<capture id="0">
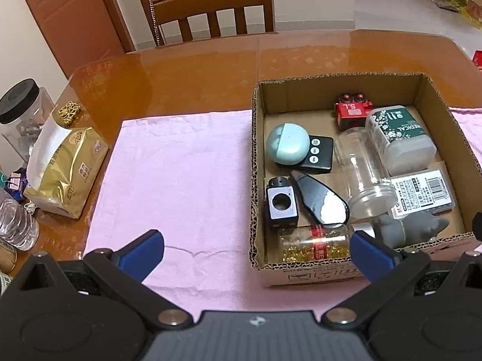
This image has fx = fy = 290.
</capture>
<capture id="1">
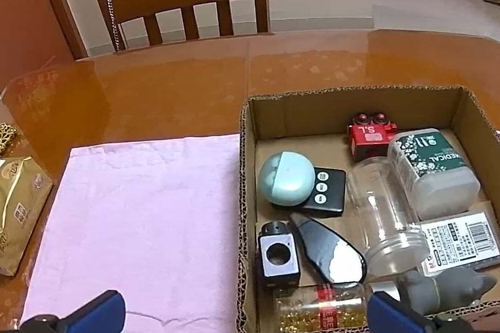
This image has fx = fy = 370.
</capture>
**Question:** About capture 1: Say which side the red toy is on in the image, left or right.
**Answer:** Right

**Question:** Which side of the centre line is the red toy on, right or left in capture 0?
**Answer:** Right

